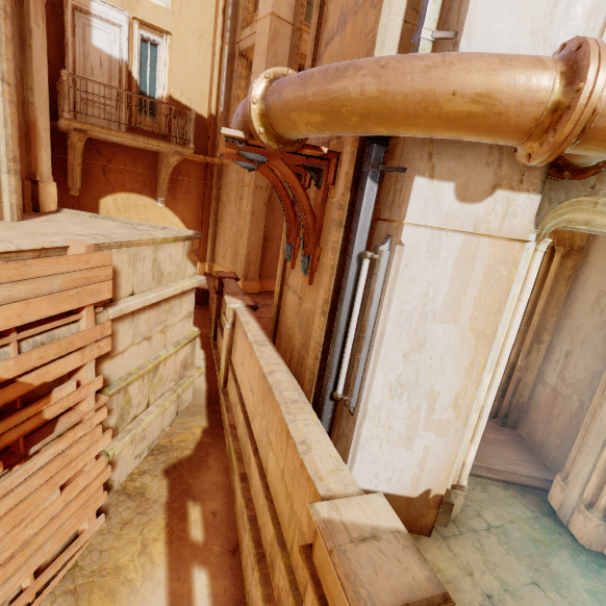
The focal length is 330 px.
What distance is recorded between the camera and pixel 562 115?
2.06 m

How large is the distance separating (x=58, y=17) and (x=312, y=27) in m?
9.29

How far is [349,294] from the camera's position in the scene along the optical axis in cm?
319

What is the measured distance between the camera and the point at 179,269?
6165 mm

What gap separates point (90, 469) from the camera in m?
4.39

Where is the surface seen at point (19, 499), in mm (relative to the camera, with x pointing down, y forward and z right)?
(2025, 3374, -2935)

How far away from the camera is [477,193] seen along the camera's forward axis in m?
2.73

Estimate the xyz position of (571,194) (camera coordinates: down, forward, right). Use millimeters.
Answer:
(-917, 2864, 2248)

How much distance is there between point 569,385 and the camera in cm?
491

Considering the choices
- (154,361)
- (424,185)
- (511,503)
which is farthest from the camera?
(154,361)

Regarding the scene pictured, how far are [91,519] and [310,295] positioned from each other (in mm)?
4431

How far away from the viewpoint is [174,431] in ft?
22.4

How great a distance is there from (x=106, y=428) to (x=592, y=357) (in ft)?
22.6

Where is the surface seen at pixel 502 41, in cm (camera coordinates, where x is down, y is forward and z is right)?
(-199, 255, 151)

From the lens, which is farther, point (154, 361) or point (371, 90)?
point (154, 361)

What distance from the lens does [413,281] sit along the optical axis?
2953mm

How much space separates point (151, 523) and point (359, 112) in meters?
6.07

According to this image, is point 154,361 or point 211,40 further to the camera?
point 211,40

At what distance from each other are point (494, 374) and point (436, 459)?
3.43ft

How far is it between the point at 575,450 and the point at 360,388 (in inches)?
119

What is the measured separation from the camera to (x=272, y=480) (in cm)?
375

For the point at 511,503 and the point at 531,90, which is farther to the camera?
the point at 511,503

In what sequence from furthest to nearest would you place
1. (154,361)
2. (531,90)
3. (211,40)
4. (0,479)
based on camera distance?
(211,40)
(154,361)
(0,479)
(531,90)
